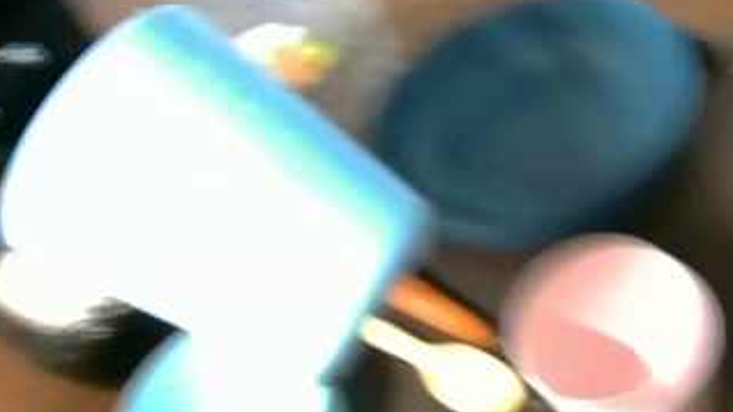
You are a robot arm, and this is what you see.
**Question:** Pixel (404, 107) vs pixel (56, 164): is the first one nearer the camera?
**Answer:** no

**Question:** For this image, determine the depth of pixel (685, 201). Reply in plain English.
**Answer:** I'd say 15.6 in.

**Question:** Camera-to-pixel (335, 10) range? Reply in plain English.
**Answer:** Roughly 20.2 in.

